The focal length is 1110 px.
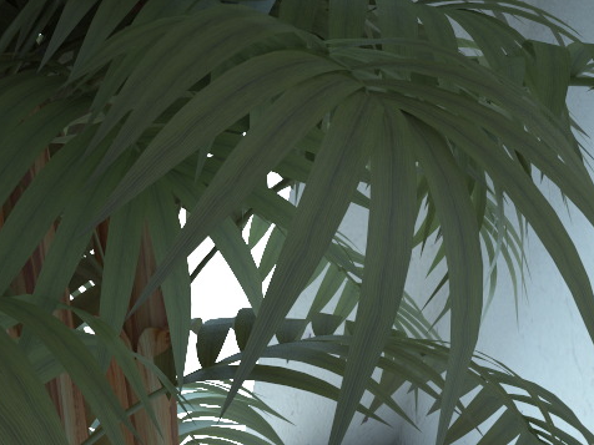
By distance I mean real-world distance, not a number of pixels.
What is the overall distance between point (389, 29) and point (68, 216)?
13 centimetres

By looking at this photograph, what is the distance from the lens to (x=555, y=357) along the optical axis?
2.13 metres

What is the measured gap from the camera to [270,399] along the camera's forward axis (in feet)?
8.08

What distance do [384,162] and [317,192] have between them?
0.02 m

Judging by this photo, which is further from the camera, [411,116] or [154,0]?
[154,0]

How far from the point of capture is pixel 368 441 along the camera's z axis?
2723mm

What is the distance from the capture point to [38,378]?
0.87ft

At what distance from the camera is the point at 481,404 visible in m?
0.71

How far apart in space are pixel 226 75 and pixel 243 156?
0.03 m

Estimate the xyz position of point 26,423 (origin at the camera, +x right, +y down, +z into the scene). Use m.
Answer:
(-0.06, 0.04, 0.23)

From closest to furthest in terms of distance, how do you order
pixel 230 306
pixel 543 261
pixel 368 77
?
pixel 368 77, pixel 543 261, pixel 230 306

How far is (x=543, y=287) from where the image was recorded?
7.02 feet

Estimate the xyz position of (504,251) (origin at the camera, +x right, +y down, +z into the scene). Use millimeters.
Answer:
(155, 22, 830)

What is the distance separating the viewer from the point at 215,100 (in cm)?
22

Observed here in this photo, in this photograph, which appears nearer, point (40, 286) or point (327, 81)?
point (327, 81)

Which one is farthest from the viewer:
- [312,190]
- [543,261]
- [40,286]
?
[543,261]

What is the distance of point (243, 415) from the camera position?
0.97 m

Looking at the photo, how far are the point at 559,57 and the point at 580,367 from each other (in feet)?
5.73

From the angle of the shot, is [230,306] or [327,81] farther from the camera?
[230,306]

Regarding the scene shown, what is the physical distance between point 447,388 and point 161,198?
0.17 meters

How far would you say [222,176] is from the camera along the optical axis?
0.21 meters

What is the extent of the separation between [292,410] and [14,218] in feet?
7.23

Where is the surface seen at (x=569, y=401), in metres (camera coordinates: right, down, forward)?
(0.52, 0.34, 2.11)
